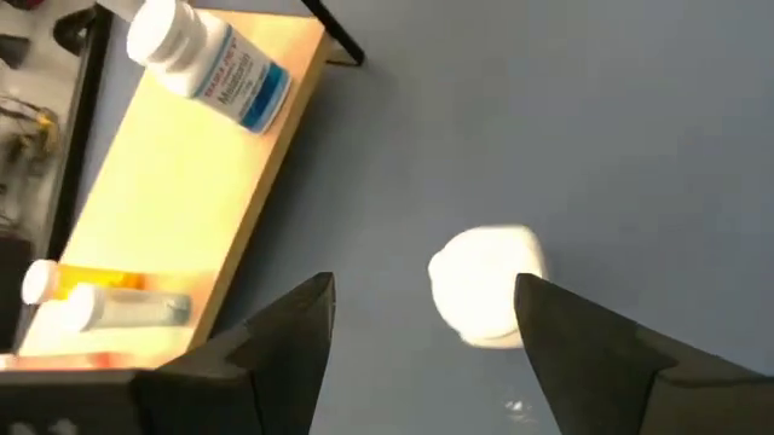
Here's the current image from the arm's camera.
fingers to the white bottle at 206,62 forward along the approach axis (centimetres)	13.3
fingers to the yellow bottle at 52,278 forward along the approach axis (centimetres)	12.7
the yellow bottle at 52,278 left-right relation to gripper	left
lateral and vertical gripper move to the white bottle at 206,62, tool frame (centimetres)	11.2 left and 6.5 up
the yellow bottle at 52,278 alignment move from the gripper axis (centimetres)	23.1 left and 6.6 down
